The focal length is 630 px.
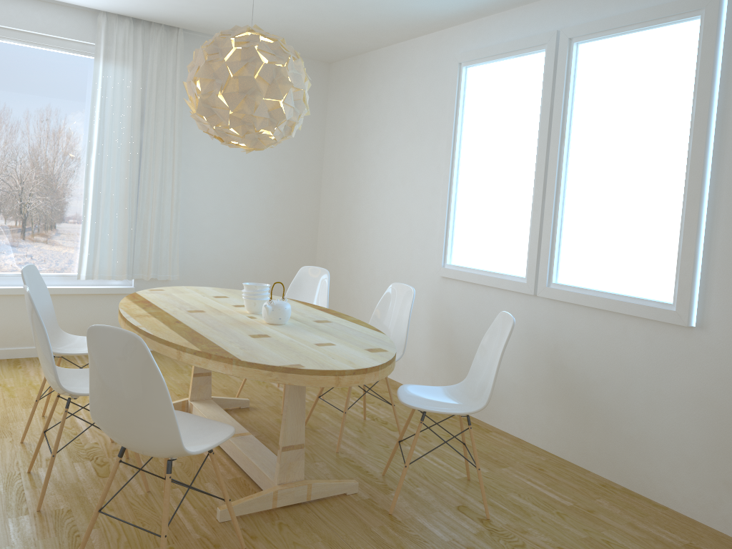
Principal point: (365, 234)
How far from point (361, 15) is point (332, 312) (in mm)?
2179

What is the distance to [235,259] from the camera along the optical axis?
5.72 meters

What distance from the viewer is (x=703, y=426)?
9.72 ft

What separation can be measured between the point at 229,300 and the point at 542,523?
2.08m

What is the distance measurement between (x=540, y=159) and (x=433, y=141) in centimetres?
111

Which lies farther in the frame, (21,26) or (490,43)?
(21,26)

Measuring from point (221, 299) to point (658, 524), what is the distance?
8.47ft

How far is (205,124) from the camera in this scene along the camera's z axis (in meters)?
3.14

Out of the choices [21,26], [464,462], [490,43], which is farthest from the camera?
[21,26]

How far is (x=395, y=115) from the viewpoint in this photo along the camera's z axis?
5150 millimetres

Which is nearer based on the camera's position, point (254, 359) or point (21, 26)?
point (254, 359)

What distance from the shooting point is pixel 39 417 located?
3.65 meters

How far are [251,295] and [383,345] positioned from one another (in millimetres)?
876

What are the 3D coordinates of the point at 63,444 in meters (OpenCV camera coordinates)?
(-1.57, 1.09, 3.28)

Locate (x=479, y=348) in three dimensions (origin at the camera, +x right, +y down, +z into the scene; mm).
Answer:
(568, 572, 3174)

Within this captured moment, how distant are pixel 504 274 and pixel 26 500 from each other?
2819mm

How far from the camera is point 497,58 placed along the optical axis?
4159mm

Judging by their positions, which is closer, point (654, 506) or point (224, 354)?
point (224, 354)

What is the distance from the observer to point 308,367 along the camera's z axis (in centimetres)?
240

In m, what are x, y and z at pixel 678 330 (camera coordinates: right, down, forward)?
(1.52, 0.47, 3.08)

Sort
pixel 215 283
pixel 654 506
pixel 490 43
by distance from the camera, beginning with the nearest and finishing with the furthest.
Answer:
pixel 654 506 → pixel 490 43 → pixel 215 283

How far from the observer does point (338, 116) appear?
5927 millimetres

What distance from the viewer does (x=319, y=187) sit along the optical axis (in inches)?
241
